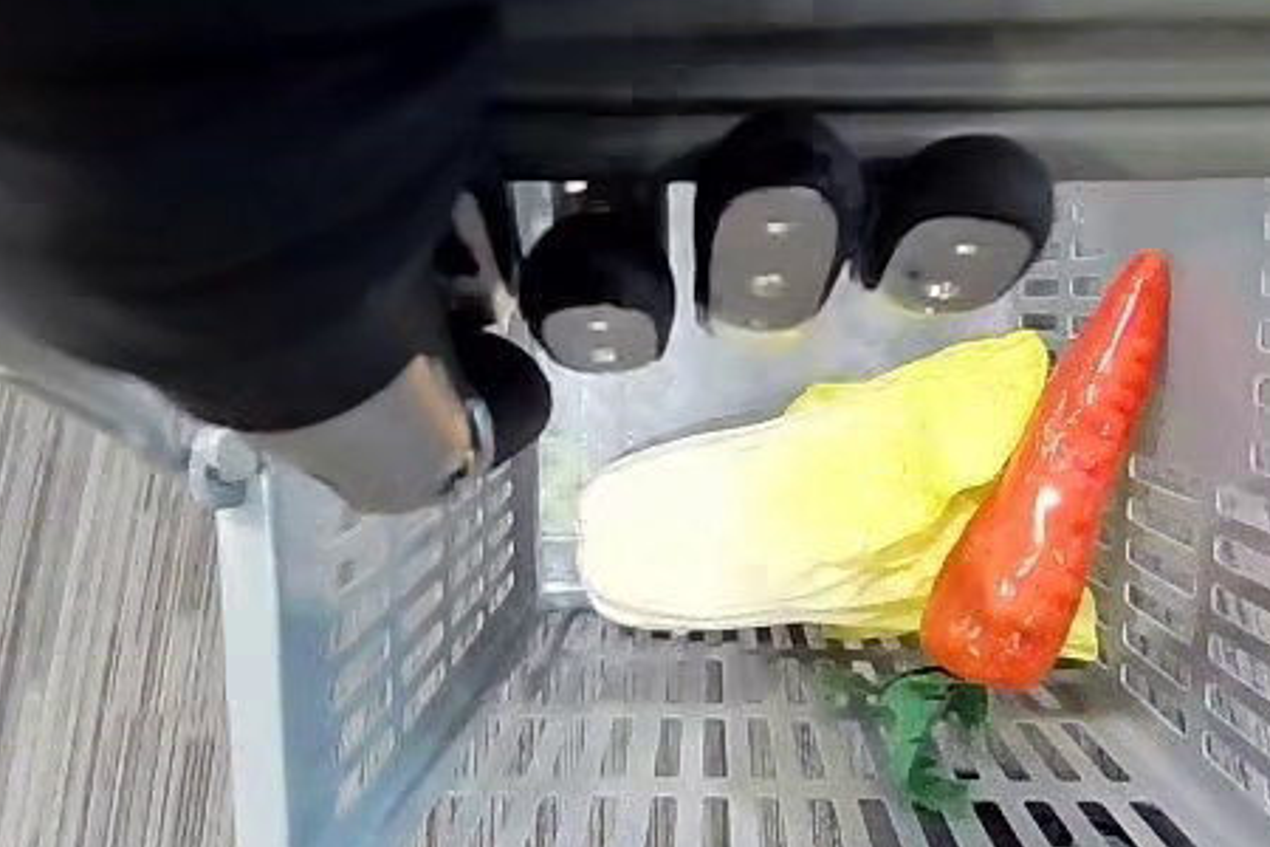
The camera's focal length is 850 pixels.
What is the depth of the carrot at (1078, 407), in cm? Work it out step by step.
True size ≈ 15.4 cm
Edge pixels: (973, 679), (1138, 256)
Size in the image = √((1138 − 973)² + (679 − 256)²) = 454 px
Distance from the camera = focal length × true size / size in the image = 850 × 15.4 / 454 = 28.8 cm
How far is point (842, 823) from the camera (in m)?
0.25
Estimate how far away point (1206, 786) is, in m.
0.25
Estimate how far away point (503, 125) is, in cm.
8.8
